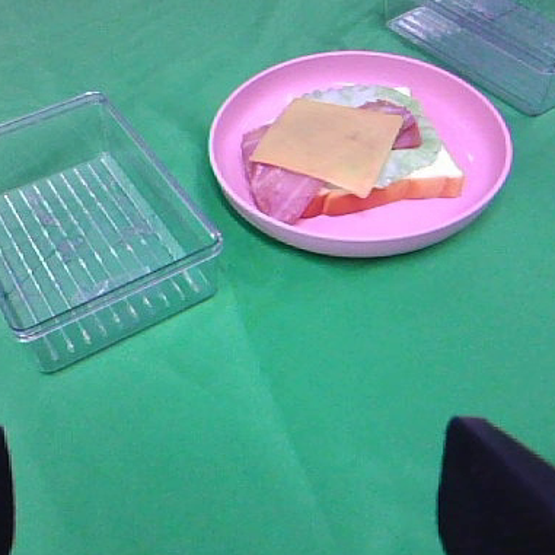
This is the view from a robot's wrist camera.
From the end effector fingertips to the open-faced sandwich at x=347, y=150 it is 16 in.
